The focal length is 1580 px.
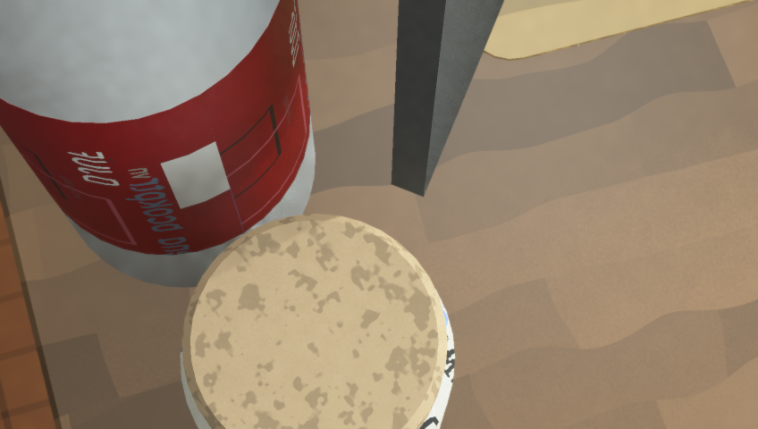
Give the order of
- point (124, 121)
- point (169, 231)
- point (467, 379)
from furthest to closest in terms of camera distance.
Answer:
point (467, 379) > point (169, 231) > point (124, 121)

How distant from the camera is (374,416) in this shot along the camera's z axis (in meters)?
0.328

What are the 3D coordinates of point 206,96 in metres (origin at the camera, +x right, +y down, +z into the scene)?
(-0.035, -0.024, 0.318)

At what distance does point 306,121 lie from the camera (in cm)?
41.3

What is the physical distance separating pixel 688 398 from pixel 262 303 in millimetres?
165

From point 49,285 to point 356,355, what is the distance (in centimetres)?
15.6

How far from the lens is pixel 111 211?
0.380 meters

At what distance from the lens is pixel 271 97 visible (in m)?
0.353

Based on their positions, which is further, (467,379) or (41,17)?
(467,379)

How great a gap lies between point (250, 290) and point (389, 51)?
0.523 ft

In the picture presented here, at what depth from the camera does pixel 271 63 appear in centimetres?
33.6

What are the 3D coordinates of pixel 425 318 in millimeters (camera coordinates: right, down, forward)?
(10, 22, 333)

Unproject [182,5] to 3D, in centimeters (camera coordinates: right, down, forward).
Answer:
(-3.4, -3.7, 27.7)

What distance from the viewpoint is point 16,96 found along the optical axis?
30.6 centimetres

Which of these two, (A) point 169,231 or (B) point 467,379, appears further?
(B) point 467,379

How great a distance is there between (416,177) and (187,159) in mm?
51

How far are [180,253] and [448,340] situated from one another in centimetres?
9.7

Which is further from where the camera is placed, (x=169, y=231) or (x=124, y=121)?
(x=169, y=231)

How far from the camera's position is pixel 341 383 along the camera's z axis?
33.0 cm

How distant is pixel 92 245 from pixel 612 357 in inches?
5.94

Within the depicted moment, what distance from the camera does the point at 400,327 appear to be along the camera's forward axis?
33.3 centimetres

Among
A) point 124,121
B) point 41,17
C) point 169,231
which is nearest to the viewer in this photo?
point 41,17

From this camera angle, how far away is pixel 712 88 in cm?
47.4
